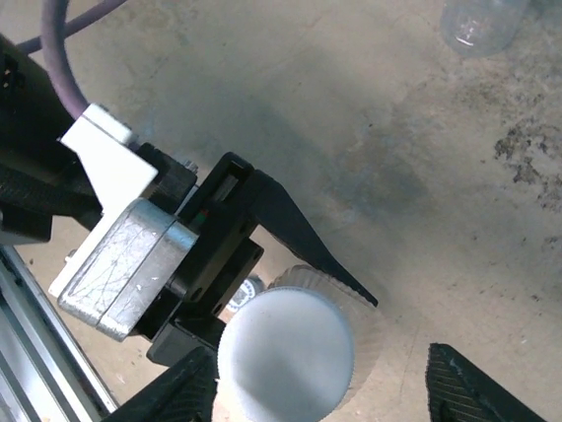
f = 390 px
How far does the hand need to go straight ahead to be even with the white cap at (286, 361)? 0.010 metres
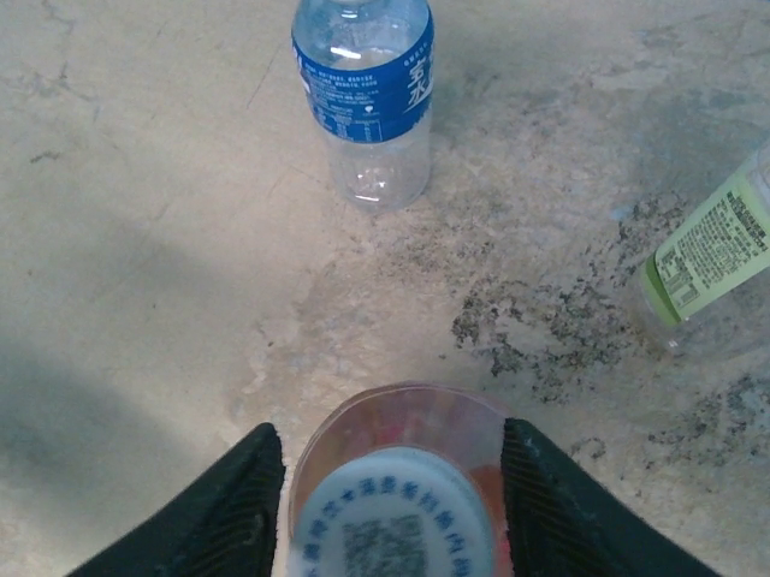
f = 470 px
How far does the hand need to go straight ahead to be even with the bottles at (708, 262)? 0.100 metres
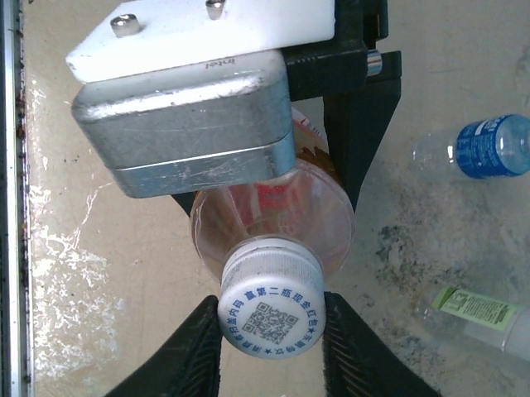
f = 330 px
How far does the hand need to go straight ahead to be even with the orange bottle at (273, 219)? 0.029 metres
